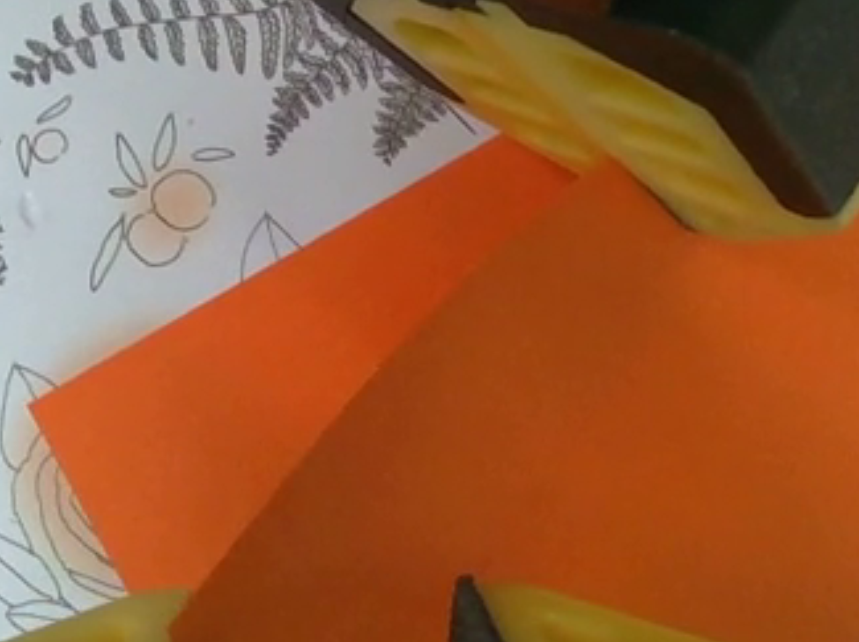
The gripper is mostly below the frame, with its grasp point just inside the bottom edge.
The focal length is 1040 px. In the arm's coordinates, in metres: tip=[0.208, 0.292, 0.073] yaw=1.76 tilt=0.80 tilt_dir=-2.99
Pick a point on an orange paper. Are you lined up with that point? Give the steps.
Orange paper: at (170, 450)
Where the gripper would land if lowered vertically: (314, 633)
Offset right in the picture: about -0.021 m
Offset up in the picture: about 0.026 m
Picture right, in the arm's axes = (cos(yaw), sin(yaw)) = (cos(1.76), sin(1.76)) = (-0.188, 0.982)
Picture up, in the arm's axes = (-sin(yaw), cos(yaw)) = (-0.982, -0.188)
Move = offset right * picture right + offset up * picture up = -0.021 * (-0.188, 0.982) + 0.026 * (-0.982, -0.188) = (-0.022, -0.026) m
New position = tip + move = (0.208, 0.292) + (-0.022, -0.026) = (0.186, 0.266) m
Length of the move = sqrt((-0.022)^2 + (-0.026)^2) = 0.034 m
Lined up (within 0.02 m)? 0.034 >= 0.02, so no
